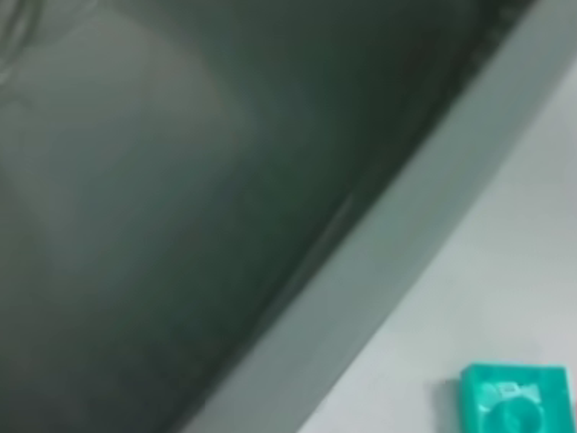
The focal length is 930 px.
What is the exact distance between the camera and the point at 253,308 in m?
0.277

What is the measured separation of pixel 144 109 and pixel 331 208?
67 millimetres

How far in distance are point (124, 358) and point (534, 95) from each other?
15.9cm

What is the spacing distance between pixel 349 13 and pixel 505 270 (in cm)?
10.6

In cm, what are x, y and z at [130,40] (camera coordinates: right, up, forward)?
(-5.2, 5.8, 30.6)

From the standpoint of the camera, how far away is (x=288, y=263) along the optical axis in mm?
285

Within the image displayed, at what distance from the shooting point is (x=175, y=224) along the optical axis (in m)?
0.283

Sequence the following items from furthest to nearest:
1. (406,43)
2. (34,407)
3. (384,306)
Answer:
(406,43) → (34,407) → (384,306)

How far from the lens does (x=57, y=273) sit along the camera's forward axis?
0.881 ft

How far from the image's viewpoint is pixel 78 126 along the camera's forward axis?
289mm

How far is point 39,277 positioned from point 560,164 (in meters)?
0.182

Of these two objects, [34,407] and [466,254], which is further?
[466,254]

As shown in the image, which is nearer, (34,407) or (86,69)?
(34,407)

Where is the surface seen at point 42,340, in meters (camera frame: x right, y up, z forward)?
(-0.068, -0.034, 0.260)

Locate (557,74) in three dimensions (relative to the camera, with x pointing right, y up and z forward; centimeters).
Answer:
(4.1, 2.2, 14.2)

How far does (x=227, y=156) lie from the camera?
11.68 inches

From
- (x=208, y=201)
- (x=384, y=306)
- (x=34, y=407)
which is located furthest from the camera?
(x=208, y=201)

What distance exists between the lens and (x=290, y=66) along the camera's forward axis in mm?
316

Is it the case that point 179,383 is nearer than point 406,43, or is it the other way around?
point 179,383

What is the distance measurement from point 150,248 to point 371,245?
16.5cm

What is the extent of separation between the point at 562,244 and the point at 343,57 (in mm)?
98

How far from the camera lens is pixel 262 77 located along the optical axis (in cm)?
31.2

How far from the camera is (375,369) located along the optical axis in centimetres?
28.1
